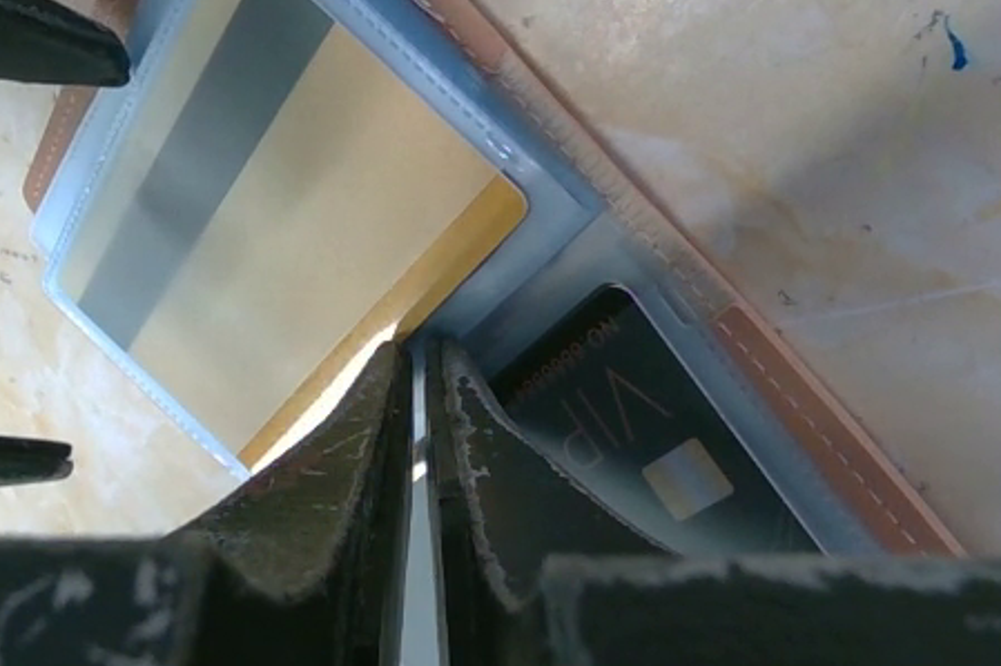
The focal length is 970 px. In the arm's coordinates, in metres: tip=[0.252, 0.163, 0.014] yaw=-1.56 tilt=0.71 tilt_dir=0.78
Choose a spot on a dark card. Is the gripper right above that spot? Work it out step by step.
Dark card: pixel (649, 453)
Spot straight below the gripper: (437, 344)
Offset right in the picture ≈ 0.038 m
Offset up in the picture ≈ -0.001 m
Picture right, in the arm's axes = (cos(yaw), sin(yaw)) = (cos(-1.56), sin(-1.56)) = (0.011, -1.000)
Picture up, in the arm's axes = (-sin(yaw), cos(yaw)) = (1.000, 0.011)
Move = offset right * picture right + offset up * picture up = 0.038 * (0.011, -1.000) + (-0.001) * (1.000, 0.011) = (-0.001, -0.038) m
New position = tip + move = (0.252, 0.163) + (-0.001, -0.038) = (0.251, 0.125) m
Distance to move = sqrt((-0.001)^2 + (-0.038)^2) = 0.038 m
Lined up (within 0.02 m)? 0.038 >= 0.02, so no
